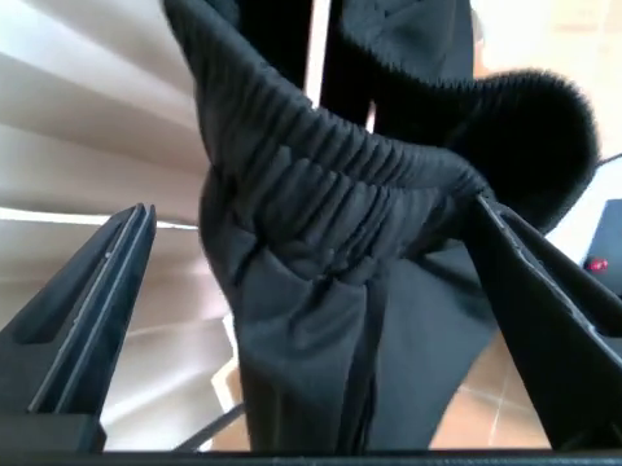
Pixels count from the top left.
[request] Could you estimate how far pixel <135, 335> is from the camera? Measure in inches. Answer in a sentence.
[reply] Along the camera's viewing axis, pixel <135, 335> is 32.6 in out.
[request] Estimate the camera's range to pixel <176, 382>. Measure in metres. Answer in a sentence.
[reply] Seen from the camera, pixel <176, 382> lies at a depth of 0.998 m.
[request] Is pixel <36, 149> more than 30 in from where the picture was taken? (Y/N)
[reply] N
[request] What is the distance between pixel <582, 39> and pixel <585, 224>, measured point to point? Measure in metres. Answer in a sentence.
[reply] The direct distance between pixel <582, 39> and pixel <585, 224> works out to 0.560 m.
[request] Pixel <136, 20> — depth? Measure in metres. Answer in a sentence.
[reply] The camera is separated from pixel <136, 20> by 0.631 m.
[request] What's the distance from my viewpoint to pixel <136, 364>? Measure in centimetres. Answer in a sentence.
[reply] Pixel <136, 364> sits 84.8 cm from the camera.
